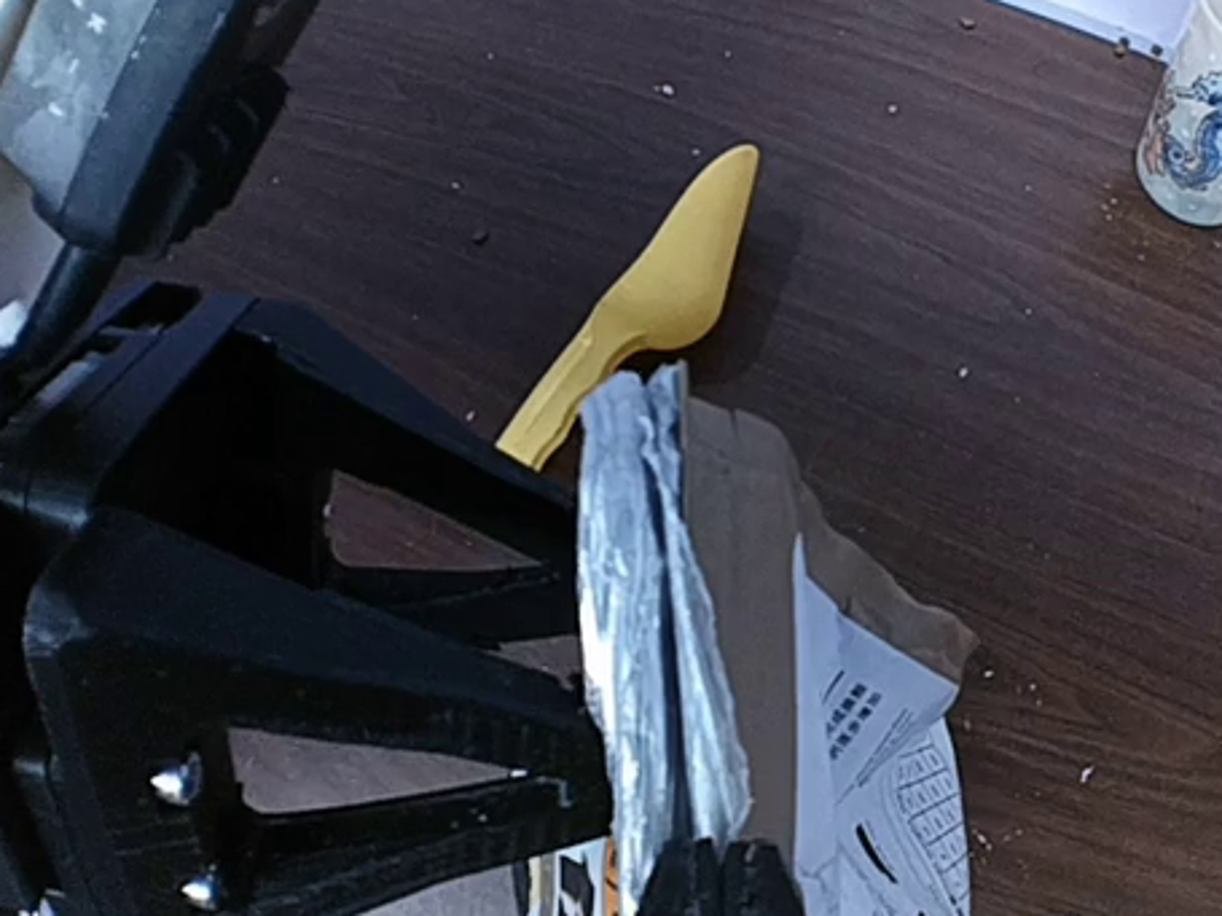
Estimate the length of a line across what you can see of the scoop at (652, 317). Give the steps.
Physical span ≈ 4.8 cm
Endpoints: (613, 286), (689, 346)
Span in pixels = √((689 - 613)² + (346 - 286)²) = 97 px
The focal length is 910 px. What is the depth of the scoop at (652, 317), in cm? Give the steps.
Depth = focal length × physical span / span in pixels = 910 × 4.8 / 97 = 45.0 cm
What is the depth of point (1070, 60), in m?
0.546
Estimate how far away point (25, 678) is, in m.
0.083
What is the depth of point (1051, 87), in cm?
53.5
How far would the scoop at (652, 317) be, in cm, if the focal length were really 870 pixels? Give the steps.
Depth = focal length × physical span / span in pixels = 870 × 4.8 / 97 = 43.1 cm
